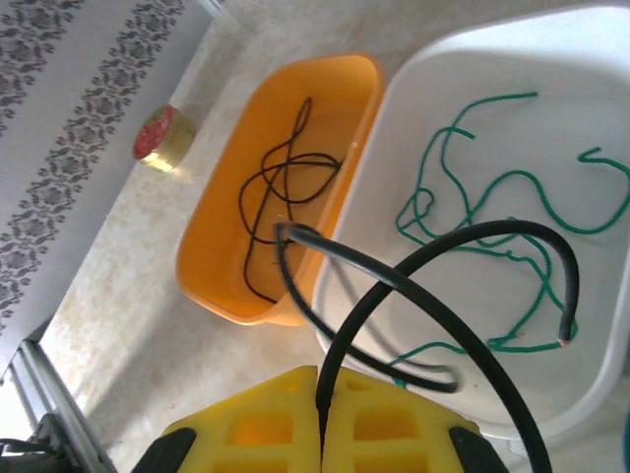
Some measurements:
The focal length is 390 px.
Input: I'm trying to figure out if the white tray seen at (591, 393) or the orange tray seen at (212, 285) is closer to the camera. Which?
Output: white tray
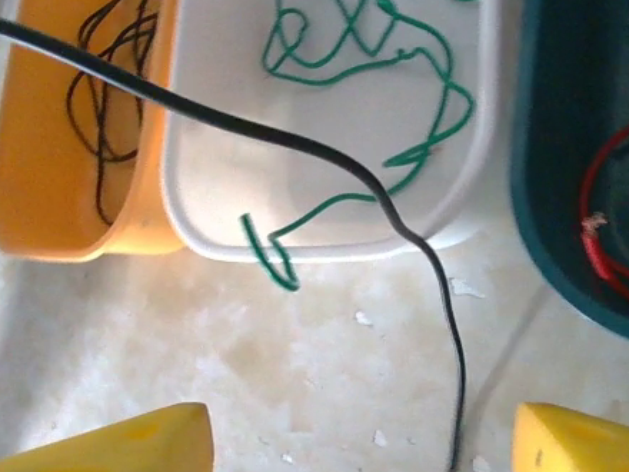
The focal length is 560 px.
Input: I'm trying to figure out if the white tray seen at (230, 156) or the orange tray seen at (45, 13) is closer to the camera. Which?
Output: white tray
